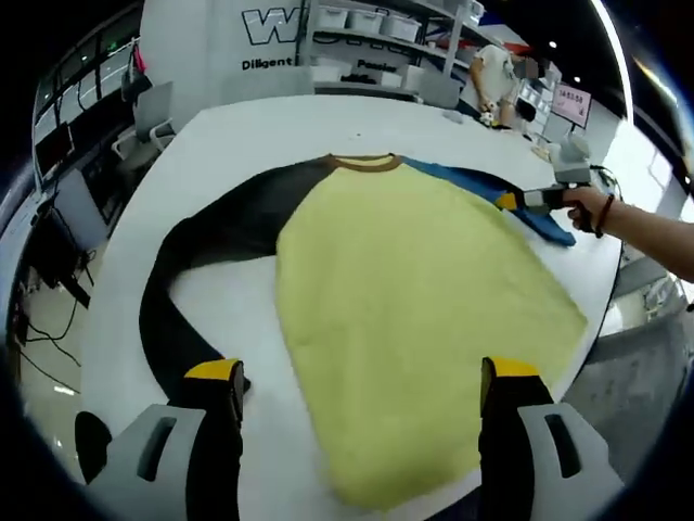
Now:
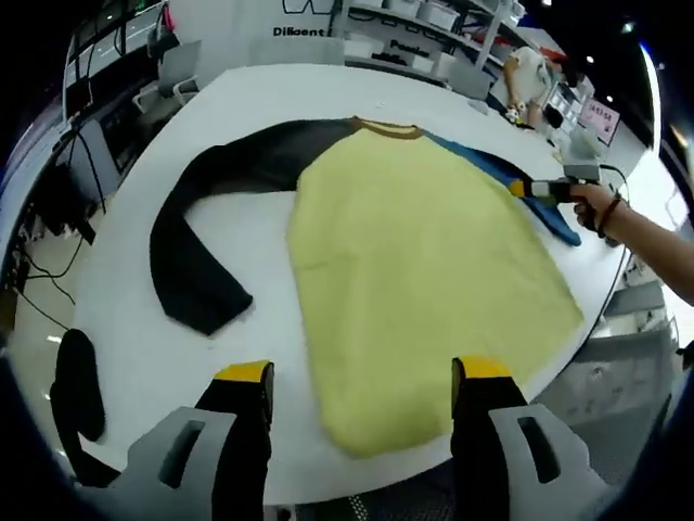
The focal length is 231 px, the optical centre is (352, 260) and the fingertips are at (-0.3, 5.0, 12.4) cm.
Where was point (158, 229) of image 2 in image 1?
[145, 311]
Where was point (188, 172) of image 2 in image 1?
[164, 250]
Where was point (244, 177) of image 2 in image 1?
[223, 245]
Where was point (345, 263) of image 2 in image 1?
[338, 326]
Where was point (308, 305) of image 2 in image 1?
[307, 381]
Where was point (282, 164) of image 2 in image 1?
[260, 223]
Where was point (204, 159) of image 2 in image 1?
[178, 234]
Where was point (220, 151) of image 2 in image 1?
[193, 223]
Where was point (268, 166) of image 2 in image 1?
[247, 228]
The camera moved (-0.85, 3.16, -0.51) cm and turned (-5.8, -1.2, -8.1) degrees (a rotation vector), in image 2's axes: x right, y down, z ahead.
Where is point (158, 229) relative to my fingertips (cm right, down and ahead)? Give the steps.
Match in image 1: (145, 311)
Lens distortion: too large to triangulate
Depth ≈ 14.2 cm
Right of the camera ≈ -16.3 cm
Down from the camera ≈ -2.6 cm
Offset = (right, down, depth) - fingertips = (-16.3, -2.6, 14.2) - (-0.3, 5.0, 12.4) = (-16.0, -7.6, 1.8) cm
Between the fingers? no
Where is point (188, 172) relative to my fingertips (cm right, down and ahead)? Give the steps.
Match in image 1: (164, 250)
Lens distortion: too large to triangulate
Depth ≈ 15.9 cm
Right of the camera ≈ -14.9 cm
Down from the camera ≈ -8.0 cm
Offset = (right, down, depth) - fingertips = (-14.9, -8.0, 15.9) - (-0.3, 5.0, 12.4) = (-14.6, -13.0, 3.5) cm
Between the fingers? no
